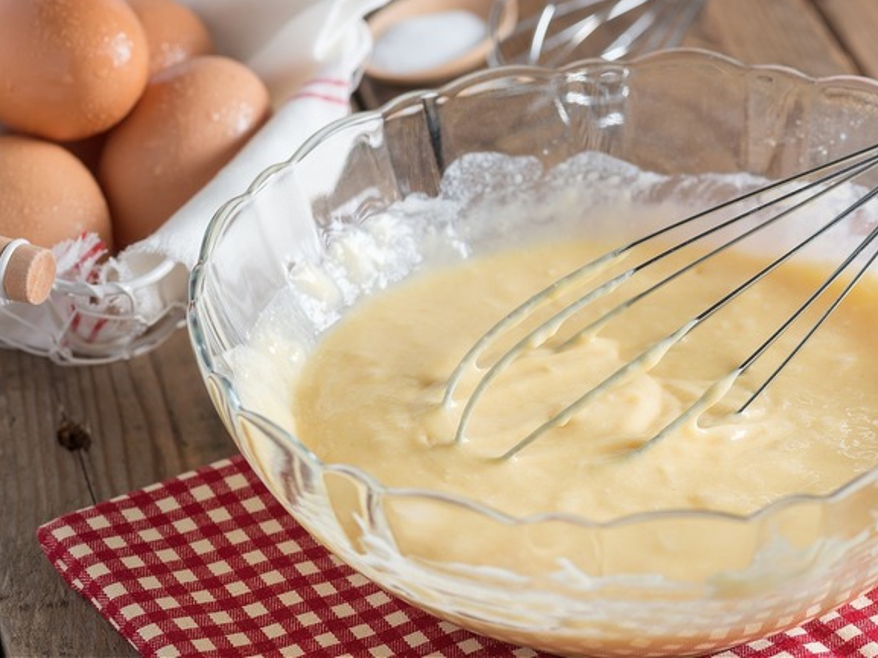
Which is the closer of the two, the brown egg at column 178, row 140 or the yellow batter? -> the yellow batter
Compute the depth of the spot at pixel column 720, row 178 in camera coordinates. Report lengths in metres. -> 0.647 m
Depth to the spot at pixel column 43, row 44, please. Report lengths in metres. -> 0.641 m
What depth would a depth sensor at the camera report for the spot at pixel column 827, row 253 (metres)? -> 0.624 m
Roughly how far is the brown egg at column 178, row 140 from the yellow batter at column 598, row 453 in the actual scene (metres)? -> 0.179 m
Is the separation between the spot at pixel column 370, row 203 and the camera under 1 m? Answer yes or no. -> yes
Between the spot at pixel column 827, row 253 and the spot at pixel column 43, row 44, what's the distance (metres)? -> 0.233 m
